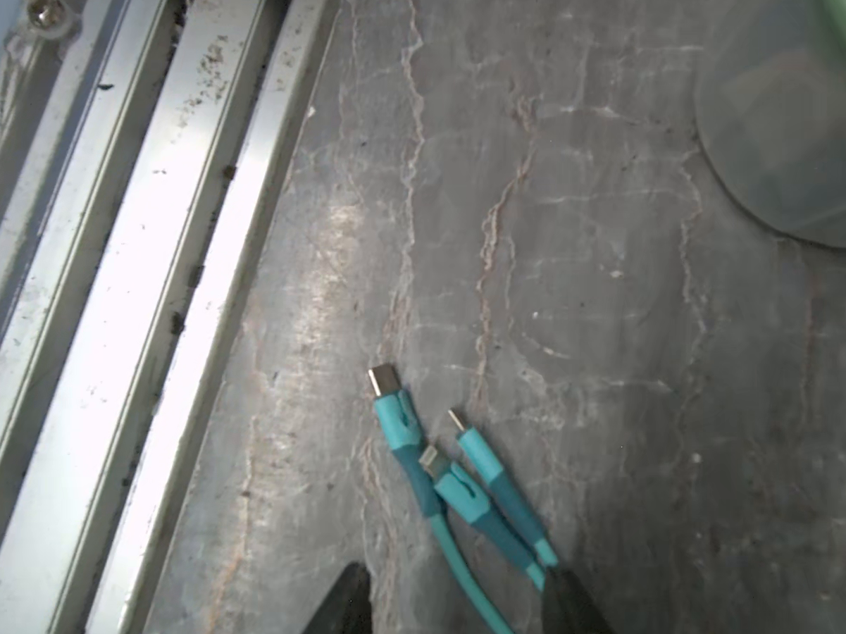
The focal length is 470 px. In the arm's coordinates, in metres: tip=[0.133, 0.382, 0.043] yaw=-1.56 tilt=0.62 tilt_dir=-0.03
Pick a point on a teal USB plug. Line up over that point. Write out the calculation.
Teal USB plug: at (458, 487)
Going straight down, the gripper lands at: (462, 536)
Error right in the image ≈ -0.002 m
Error up in the image ≈ 0.013 m
Image right, in the arm's axes = (cos(yaw), sin(yaw)) = (cos(-1.56), sin(-1.56)) = (0.011, -1.000)
Image up, in the arm's axes = (-sin(yaw), cos(yaw)) = (1.000, 0.011)
Move = error right × image right + error up × image up = -0.002 × (0.011, -1.000) + 0.013 × (1.000, 0.011) = (0.013, 0.002) m
Target = tip + move = (0.133, 0.382) + (0.013, 0.002) = (0.146, 0.384) m
Length of the move = √(0.013² + 0.002²) = 0.013 m
Already lined up (within 0.02 m)? 0.013 < 0.02, so yes
